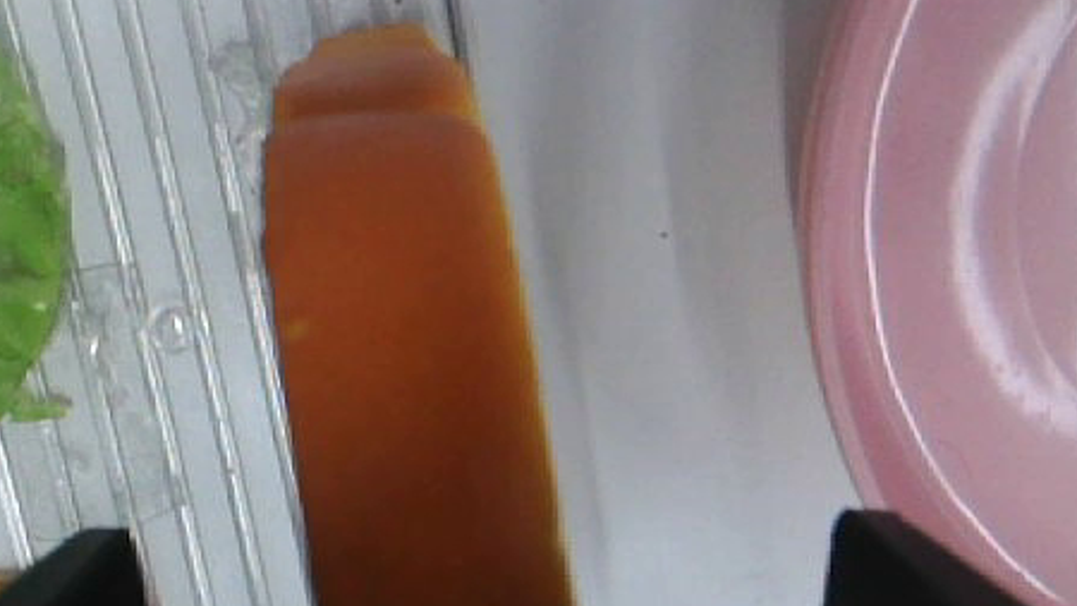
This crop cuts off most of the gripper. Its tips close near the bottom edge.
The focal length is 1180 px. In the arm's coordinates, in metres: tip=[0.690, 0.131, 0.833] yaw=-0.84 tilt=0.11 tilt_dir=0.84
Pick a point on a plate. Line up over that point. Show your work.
Plate: at (1025, 183)
Spot straight below the gripper: (475, 603)
Gap right in the picture ≈ 0.095 m
Gap up in the picture ≈ 0.029 m
Picture right, in the arm's axes = (cos(yaw), sin(yaw)) = (cos(-0.84), sin(-0.84)) = (0.667, -0.745)
Picture up, in the arm's axes = (-sin(yaw), cos(yaw)) = (0.745, 0.667)
Move = gap right × picture right + gap up × picture up = 0.095 × (0.667, -0.745) + 0.029 × (0.745, 0.667) = (0.085, -0.051) m
Target = tip + move = (0.690, 0.131) + (0.085, -0.051) = (0.775, 0.080) m
Length of the move = √(0.085² + (-0.051)²) = 0.099 m
Lined up to begin with (within 0.02 m)? 0.099 ≥ 0.02, so no
